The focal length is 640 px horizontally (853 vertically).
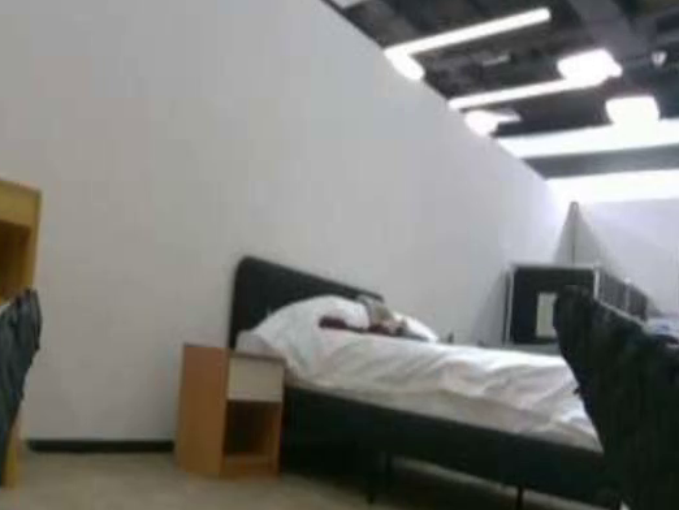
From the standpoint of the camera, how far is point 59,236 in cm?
254.4

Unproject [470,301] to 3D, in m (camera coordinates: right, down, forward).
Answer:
(1.040, 0.292, 5.341)

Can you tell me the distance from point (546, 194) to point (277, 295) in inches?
154.86

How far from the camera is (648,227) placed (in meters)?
6.14

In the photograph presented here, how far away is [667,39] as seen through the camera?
6.91 m

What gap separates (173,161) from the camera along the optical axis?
302.7 centimetres

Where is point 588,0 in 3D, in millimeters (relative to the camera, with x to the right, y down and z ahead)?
(2260, -1744, 6367)

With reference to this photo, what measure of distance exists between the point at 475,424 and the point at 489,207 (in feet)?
10.90

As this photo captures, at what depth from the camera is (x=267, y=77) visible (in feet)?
11.63

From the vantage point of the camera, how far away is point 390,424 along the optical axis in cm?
269.3

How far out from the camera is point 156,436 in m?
2.90

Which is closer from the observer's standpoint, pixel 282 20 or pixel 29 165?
pixel 29 165

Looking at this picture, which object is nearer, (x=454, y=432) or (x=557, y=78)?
(x=454, y=432)

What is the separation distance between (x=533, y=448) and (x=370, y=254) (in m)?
2.08

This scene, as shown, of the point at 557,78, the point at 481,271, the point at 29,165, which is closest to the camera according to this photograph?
the point at 29,165

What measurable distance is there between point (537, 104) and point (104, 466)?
6.91m

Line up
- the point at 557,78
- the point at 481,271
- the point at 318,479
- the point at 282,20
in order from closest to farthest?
the point at 318,479, the point at 282,20, the point at 481,271, the point at 557,78

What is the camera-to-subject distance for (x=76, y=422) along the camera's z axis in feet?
8.44

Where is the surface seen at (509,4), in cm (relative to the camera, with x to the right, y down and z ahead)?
(167.8, -188.3, 686.3)

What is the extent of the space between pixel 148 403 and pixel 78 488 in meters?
0.79

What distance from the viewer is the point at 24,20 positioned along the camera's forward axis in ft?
8.03

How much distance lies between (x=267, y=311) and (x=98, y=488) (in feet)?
4.75

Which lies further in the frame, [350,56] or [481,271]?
[481,271]
